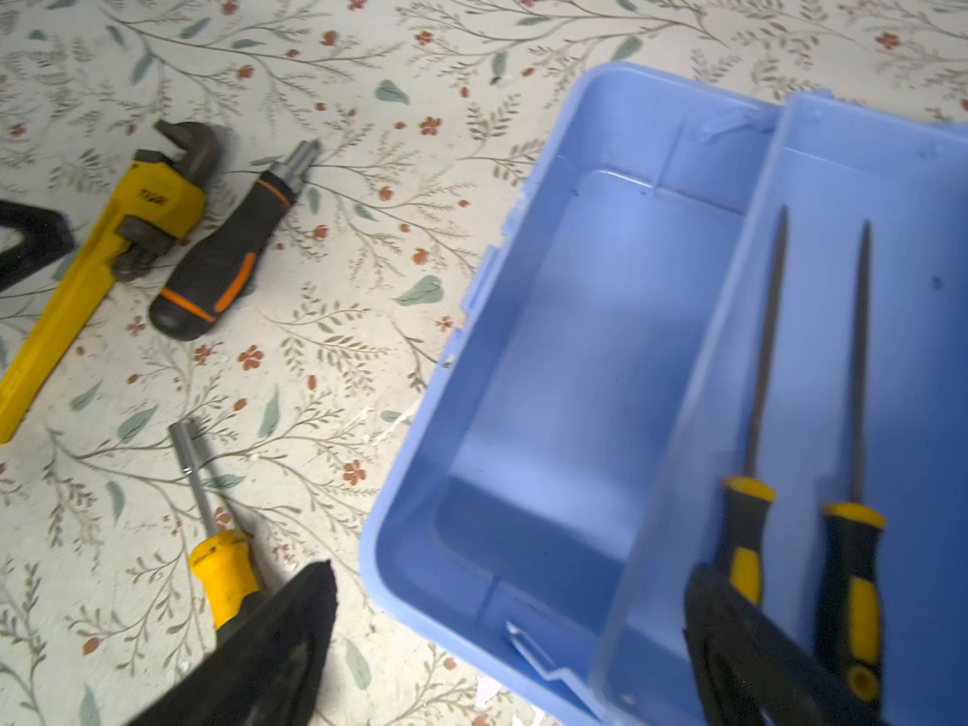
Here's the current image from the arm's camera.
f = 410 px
<question>If the true camera distance of the long screwdriver at column 851, row 633 were mistakenly recorded as the distance of the yellow-handled screwdriver at column 222, row 565, would the recorded value for the yellow-handled screwdriver at column 222, row 565 be too high or too low?</question>
<answer>Too low</answer>
<question>In the picture, if the yellow-handled screwdriver at column 222, row 565 slid a little to the right, would the sideways gap between the yellow-handled screwdriver at column 222, row 565 and the long screwdriver at column 851, row 633 widen?</question>
<answer>No</answer>
<question>To line up the gripper with the long screwdriver at column 851, row 633, which way, left or right, should the long screwdriver at column 851, row 633 be moved in the camera's view?</question>
<answer>Left</answer>
<question>If the gripper pushed the yellow-handled screwdriver at column 222, row 565 sideways away from itself, which way would the yellow-handled screwdriver at column 222, row 565 slide, left or right, from the camera's view?</question>
<answer>Left</answer>
